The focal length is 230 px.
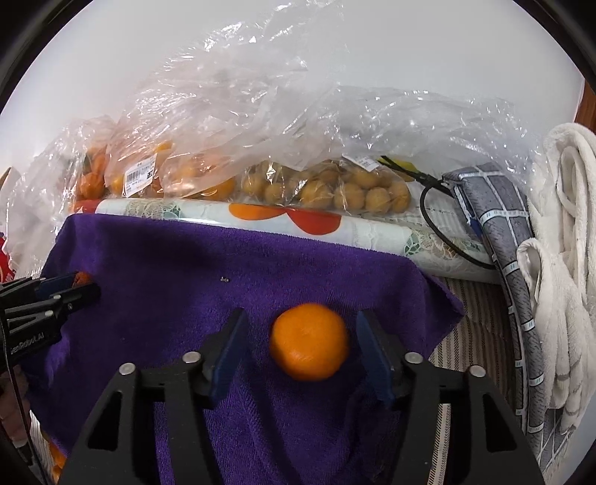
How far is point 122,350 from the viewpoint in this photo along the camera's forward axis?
0.371 feet

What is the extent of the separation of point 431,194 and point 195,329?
8.74 inches

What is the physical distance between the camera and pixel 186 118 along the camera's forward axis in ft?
0.581

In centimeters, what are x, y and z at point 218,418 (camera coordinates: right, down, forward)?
(-4.6, 9.2, 9.7)

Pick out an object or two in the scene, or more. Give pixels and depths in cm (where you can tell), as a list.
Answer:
- rolled flowered cloth [283, 220]: 15.2 cm
- orange mandarin [309, 341]: 9.9 cm
- grey checked cloth [499, 209]

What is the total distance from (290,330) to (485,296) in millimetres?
170

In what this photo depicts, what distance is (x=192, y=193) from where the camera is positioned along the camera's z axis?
0.170 m

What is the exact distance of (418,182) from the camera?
7.66 inches

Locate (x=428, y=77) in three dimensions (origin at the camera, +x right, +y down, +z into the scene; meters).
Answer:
(0.104, -0.143, 0.123)

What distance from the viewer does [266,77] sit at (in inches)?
5.92

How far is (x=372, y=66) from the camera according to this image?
12.7 centimetres

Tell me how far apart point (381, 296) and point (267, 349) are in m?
0.072

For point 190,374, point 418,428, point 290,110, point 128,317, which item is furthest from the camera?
point 290,110

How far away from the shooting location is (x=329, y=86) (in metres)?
0.140

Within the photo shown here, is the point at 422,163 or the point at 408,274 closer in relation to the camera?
the point at 408,274

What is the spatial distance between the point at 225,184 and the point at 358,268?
0.126 metres

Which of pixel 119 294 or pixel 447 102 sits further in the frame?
pixel 119 294

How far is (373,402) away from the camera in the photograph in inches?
3.79
